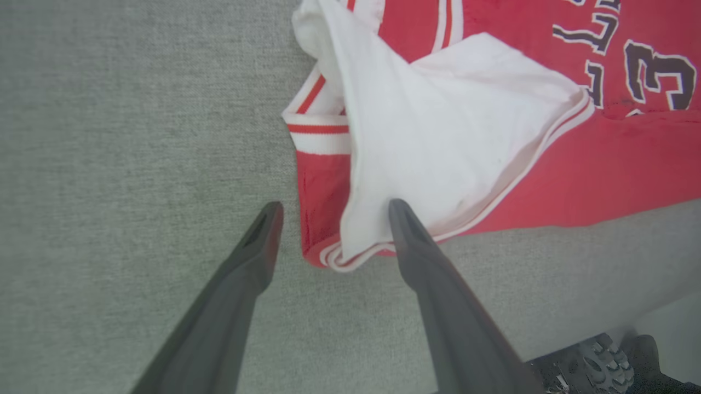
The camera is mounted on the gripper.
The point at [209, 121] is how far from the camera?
I'd say 11.9 cm.
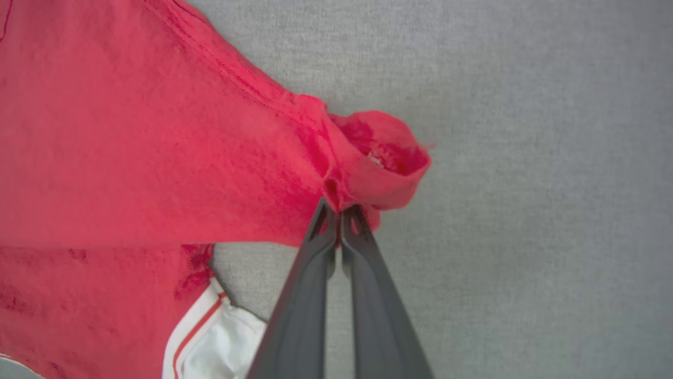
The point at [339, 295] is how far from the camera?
I'd say 16.1 cm.
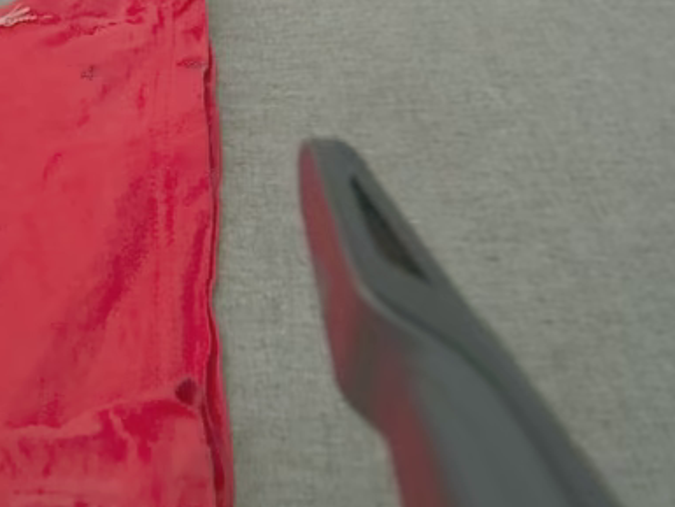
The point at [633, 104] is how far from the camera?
I'd say 29.7 cm.
